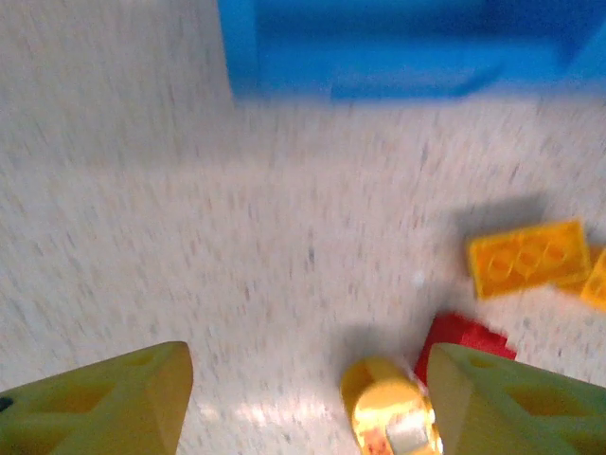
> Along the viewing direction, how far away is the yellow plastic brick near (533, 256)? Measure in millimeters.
196 millimeters
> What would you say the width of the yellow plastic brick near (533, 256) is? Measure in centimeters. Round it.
3 centimeters
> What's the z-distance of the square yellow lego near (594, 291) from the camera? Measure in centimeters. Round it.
20 centimeters
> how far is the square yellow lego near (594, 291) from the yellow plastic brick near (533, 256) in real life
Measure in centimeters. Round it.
4 centimeters
